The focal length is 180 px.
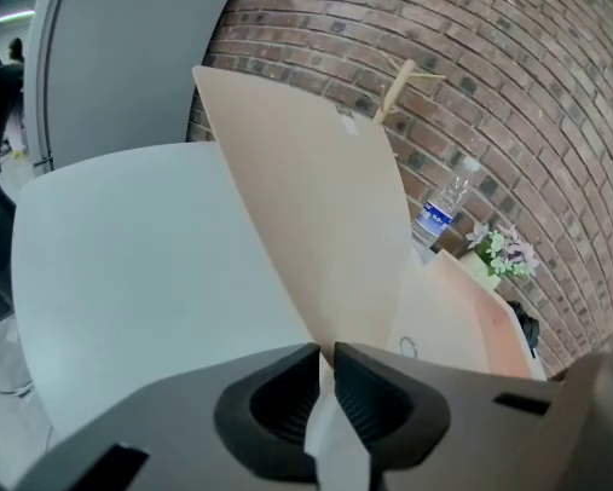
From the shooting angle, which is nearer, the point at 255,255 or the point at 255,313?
the point at 255,313

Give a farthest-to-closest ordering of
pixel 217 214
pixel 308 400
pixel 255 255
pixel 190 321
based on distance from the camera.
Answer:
1. pixel 217 214
2. pixel 255 255
3. pixel 190 321
4. pixel 308 400

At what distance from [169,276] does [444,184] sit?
437 mm

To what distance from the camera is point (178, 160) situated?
304mm

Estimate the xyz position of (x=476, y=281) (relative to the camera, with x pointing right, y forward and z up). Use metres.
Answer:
(0.327, 0.261, -0.065)

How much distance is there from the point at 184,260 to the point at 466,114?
599 millimetres

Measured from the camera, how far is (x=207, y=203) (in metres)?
0.242

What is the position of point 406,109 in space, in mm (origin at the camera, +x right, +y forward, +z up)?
(233, 349, 336)

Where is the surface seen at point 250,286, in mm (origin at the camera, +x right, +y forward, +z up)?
(-55, 174, -39)

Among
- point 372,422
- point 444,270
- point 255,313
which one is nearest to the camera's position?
point 372,422

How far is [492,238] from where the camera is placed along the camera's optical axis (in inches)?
11.31

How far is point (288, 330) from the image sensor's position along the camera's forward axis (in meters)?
0.152

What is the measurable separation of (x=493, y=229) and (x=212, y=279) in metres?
0.625

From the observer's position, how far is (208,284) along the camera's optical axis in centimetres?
15.8

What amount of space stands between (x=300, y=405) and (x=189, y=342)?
9.8 centimetres

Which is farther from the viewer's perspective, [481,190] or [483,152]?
[481,190]

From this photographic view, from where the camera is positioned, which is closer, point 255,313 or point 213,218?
point 255,313

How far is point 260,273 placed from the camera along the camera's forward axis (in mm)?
189

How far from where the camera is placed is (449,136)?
12.90 inches

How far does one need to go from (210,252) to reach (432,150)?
50.5 cm

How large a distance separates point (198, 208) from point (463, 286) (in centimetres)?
47.1

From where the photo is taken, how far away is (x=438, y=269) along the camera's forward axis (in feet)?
0.999

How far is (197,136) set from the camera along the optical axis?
0.654m
